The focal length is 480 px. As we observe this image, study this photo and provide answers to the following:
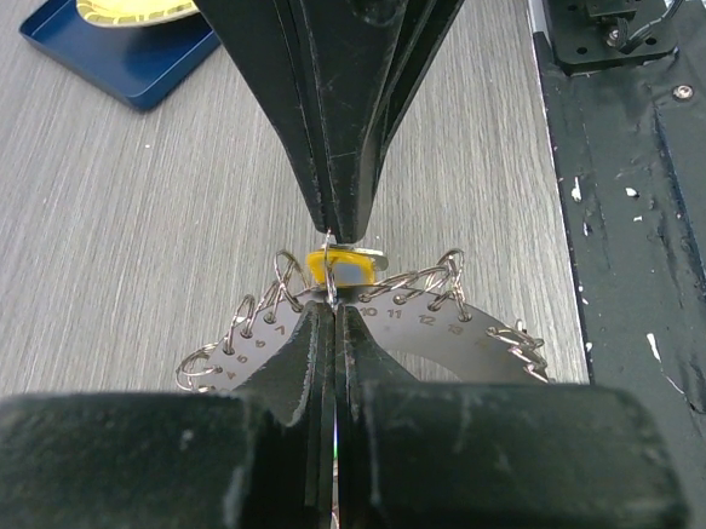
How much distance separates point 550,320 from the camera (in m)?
0.249

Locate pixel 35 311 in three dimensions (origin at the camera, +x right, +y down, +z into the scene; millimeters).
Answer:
(-217, 32, 319)

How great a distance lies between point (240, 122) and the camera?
351 millimetres

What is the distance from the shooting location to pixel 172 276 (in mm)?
308

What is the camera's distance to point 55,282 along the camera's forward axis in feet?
1.070

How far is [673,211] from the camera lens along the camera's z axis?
10.16 inches

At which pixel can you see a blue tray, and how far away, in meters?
[139,67], 0.396 meters

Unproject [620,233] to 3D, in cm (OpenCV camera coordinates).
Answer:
(14.6, -1.7, 26.0)

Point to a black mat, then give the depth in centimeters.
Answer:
(635, 206), 26.4 centimeters

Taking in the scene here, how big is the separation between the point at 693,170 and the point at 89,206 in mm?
395

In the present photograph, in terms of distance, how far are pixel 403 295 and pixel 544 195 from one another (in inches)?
6.35

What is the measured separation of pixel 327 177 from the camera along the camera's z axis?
0.118m

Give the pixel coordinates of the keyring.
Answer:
(448,332)

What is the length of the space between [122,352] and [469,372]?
0.729ft

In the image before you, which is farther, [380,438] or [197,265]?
[197,265]

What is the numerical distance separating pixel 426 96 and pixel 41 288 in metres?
0.300

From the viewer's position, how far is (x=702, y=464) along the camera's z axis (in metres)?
0.211

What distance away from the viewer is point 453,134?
308 millimetres

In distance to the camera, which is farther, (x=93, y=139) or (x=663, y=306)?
(x=93, y=139)

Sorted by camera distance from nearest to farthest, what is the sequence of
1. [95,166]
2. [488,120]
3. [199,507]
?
[199,507], [488,120], [95,166]

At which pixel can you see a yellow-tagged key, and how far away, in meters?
[348,265], 0.150 meters
